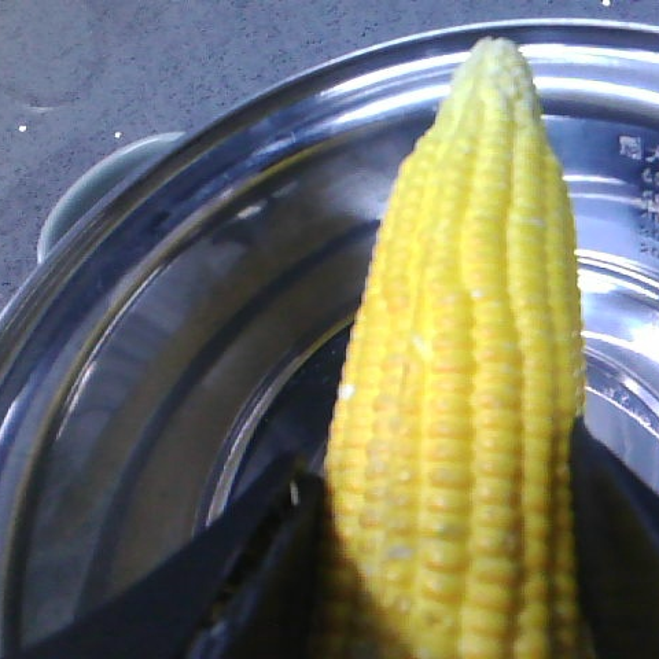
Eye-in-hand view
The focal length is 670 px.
What is the distance that the fingertips are from the corn at (449, 545)?
(A) 1.2 centimeters
(B) 0.5 centimeters
(C) 0.2 centimeters
(D) 2.5 centimeters
Answer: (D) 2.5 centimeters
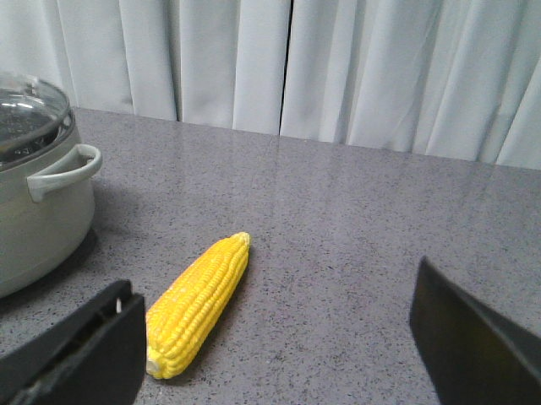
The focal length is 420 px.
What is the distance that the fingertips are from the corn at (181, 320)?
(A) 22.8 centimeters
(B) 60.7 centimeters
(C) 37.2 centimeters
(D) 99.0 centimeters
Answer: (A) 22.8 centimeters
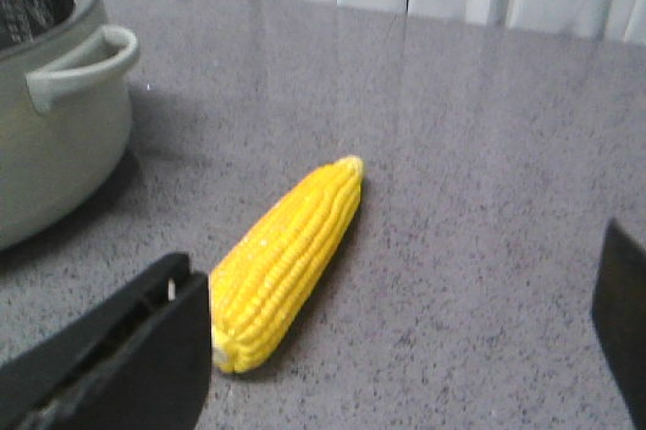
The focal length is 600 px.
What is the distance that the fingertips are from the pot at (66, 60)?
(A) 30.2 centimeters
(B) 16.1 centimeters
Answer: (A) 30.2 centimeters
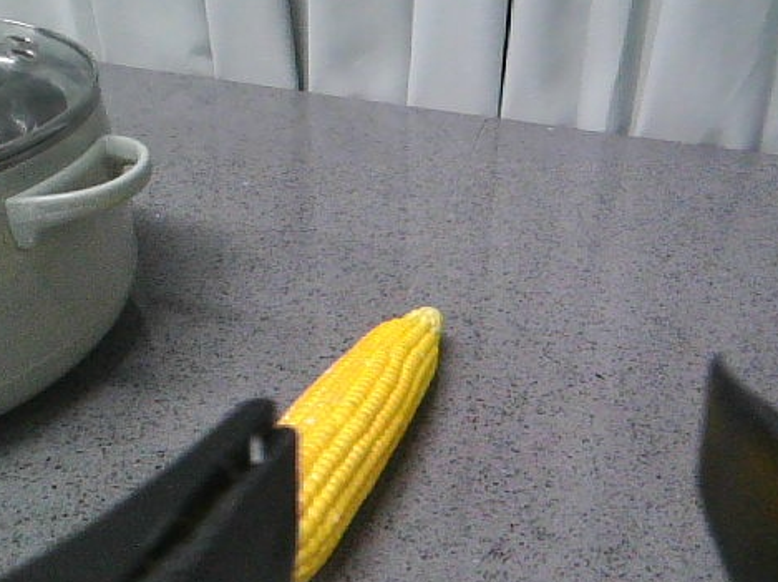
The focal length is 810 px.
What is the distance that the fingertips are from the corn at (349, 420)?
(A) 25.1 centimeters
(B) 11.4 centimeters
Answer: (A) 25.1 centimeters
